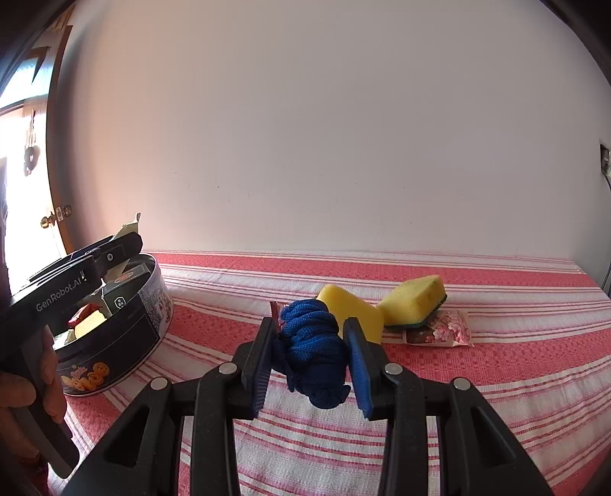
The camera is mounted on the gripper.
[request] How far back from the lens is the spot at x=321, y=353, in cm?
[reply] approx. 9.4 cm
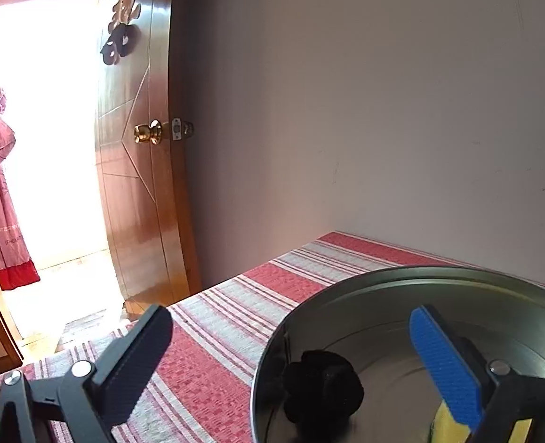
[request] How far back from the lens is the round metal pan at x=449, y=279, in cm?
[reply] approx. 22.5 cm
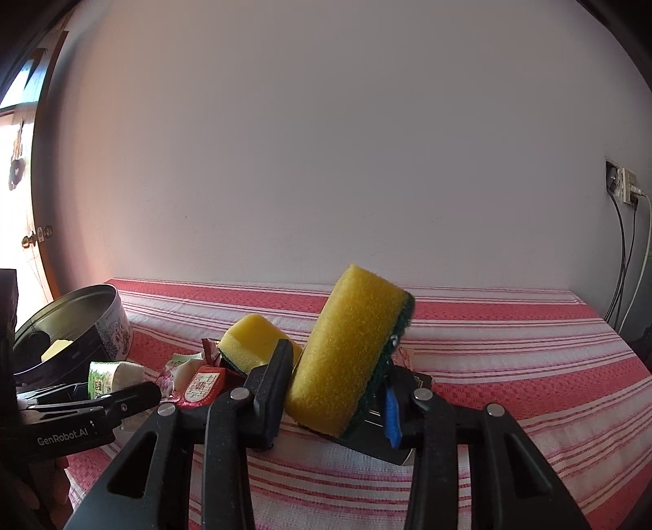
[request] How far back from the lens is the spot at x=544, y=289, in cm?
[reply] approx. 34.6 cm
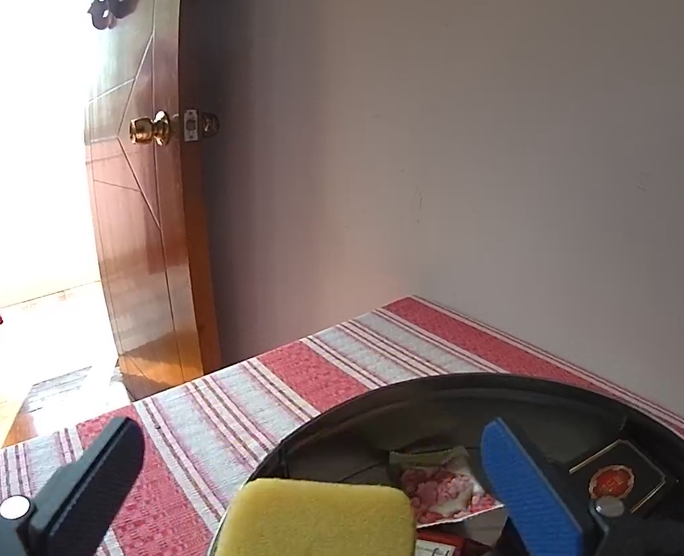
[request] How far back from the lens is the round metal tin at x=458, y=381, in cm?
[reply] approx. 22.5 cm
